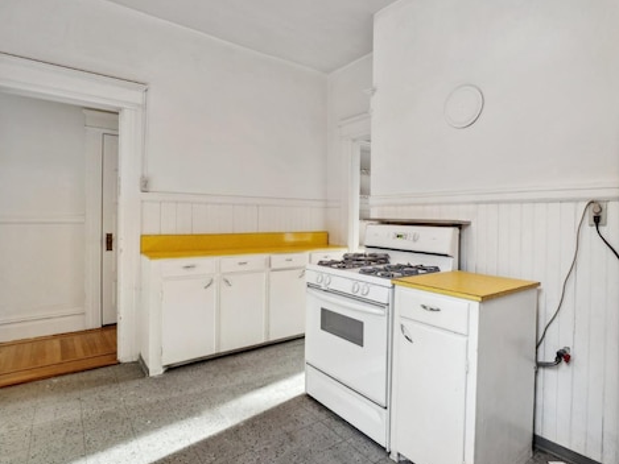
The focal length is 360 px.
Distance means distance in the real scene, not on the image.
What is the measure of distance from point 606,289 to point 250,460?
193 centimetres

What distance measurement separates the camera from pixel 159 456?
6.20 ft

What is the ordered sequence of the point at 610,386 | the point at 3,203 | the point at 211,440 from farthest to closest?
the point at 3,203 > the point at 211,440 > the point at 610,386

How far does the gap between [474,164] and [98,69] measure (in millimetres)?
2876

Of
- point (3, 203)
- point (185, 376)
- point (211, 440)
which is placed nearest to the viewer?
point (211, 440)

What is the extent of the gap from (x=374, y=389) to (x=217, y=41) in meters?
3.24

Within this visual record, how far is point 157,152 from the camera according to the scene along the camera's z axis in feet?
10.3

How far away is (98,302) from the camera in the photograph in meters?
3.89

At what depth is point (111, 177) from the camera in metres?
3.88

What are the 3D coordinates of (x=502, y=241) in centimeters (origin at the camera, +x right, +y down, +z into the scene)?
(114, 6, 208)

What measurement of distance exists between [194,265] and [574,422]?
2.58 metres

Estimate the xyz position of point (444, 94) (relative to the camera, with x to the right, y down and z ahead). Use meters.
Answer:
(0.91, -0.93, 2.39)

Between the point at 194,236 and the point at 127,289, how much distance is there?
2.24ft

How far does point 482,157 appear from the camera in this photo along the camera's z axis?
2183mm

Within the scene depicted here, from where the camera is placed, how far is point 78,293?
3.81 m

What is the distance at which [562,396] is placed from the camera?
5.95 feet

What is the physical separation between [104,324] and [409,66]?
387 centimetres

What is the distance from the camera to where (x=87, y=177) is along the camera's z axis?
3.78 m

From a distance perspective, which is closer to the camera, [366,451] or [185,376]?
[366,451]

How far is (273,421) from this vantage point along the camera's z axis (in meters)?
2.19

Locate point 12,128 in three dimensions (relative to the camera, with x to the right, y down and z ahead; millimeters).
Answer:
(-2687, -946, 3424)

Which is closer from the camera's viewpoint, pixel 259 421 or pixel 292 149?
pixel 259 421

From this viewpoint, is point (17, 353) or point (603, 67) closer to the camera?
point (603, 67)
